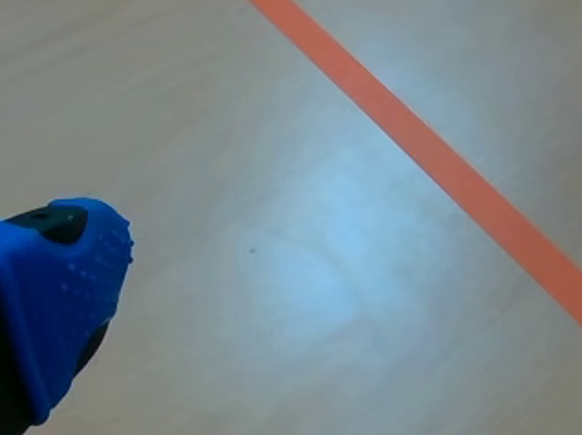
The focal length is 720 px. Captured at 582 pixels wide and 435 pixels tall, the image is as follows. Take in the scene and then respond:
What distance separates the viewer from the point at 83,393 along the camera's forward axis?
305 mm

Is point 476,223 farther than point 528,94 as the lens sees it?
No

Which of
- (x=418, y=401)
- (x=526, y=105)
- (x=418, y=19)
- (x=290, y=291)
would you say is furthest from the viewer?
(x=418, y=19)

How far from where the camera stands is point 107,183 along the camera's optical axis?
1.163 feet

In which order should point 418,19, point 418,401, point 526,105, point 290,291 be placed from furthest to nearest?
point 418,19, point 526,105, point 290,291, point 418,401

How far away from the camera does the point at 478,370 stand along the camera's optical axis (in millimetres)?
293

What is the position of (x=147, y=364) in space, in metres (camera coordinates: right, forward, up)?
(-0.059, 0.308, -0.061)

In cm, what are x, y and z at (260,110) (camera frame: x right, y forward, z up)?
(-1.5, 36.9, 5.5)

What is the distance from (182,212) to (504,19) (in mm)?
203

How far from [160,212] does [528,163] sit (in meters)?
0.18

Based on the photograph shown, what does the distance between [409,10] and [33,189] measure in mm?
217

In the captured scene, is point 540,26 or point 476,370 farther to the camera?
point 540,26

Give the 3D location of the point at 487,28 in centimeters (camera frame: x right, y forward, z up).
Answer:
(10.7, 38.2, 10.3)

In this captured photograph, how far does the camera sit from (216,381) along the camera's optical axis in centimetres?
30.2

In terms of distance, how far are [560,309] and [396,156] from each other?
0.347 feet

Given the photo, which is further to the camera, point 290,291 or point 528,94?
point 528,94

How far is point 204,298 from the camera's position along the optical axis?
1.052 ft

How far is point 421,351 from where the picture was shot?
0.30 meters

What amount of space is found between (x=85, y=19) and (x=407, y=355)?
0.26 m

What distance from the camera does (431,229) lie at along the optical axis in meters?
0.33

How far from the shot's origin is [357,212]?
0.34m

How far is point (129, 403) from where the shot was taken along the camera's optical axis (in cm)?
30.1

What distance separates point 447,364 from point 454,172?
3.75 inches
